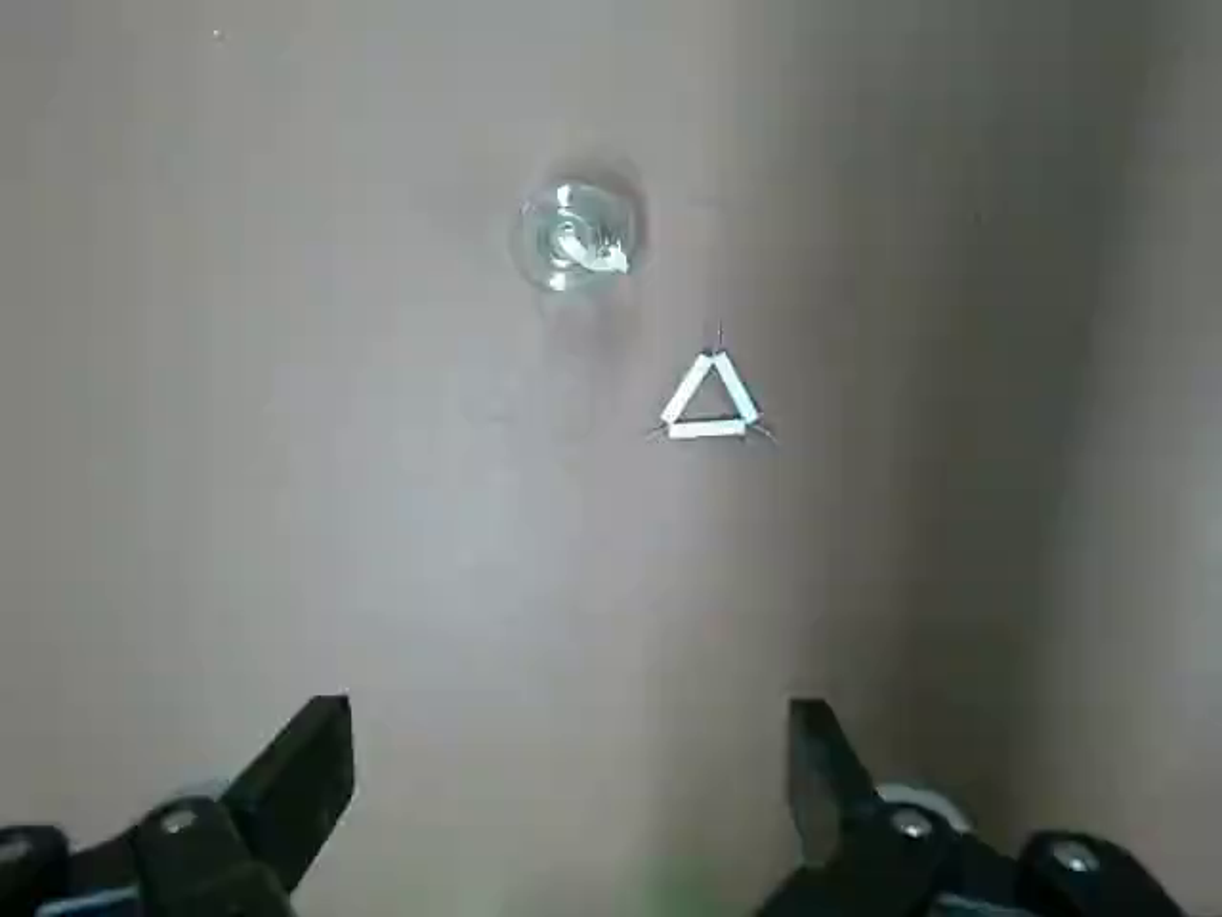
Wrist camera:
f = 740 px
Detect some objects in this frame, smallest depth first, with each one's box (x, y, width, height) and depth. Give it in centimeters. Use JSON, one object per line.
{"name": "clear glass cup", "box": [512, 180, 126, 112], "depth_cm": 52.5}
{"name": "white triangle", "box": [661, 350, 99, 89], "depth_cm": 54.9}

